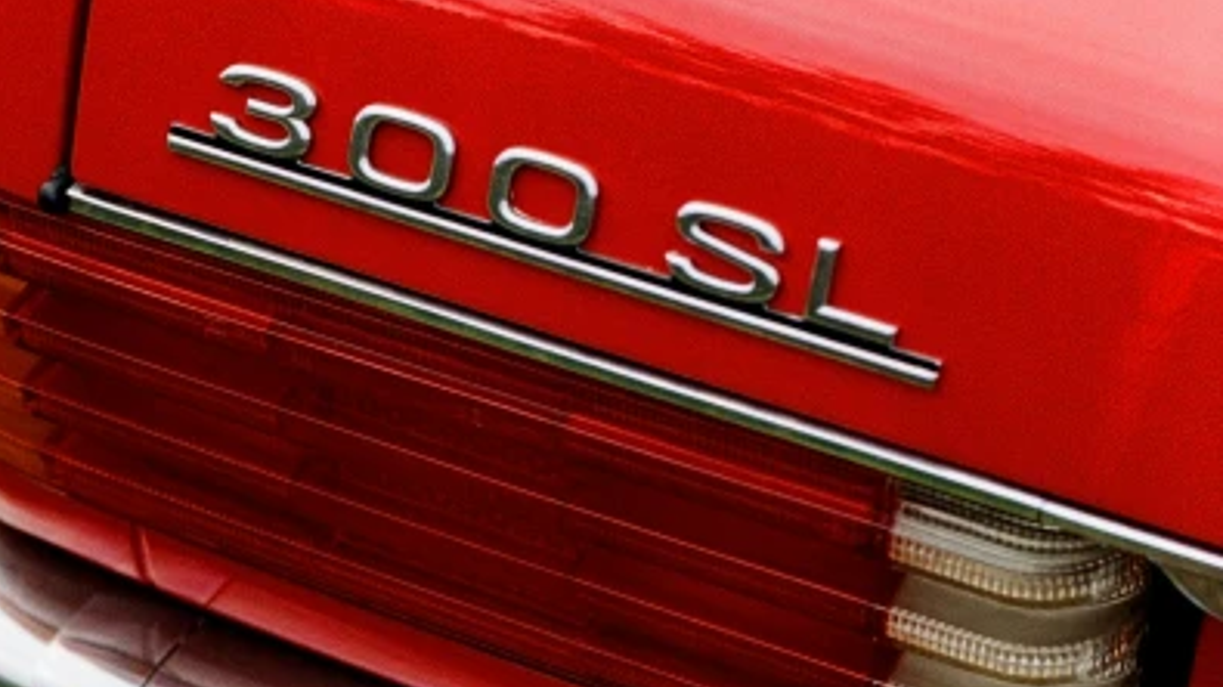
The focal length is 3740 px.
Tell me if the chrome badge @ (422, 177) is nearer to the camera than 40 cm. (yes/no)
No
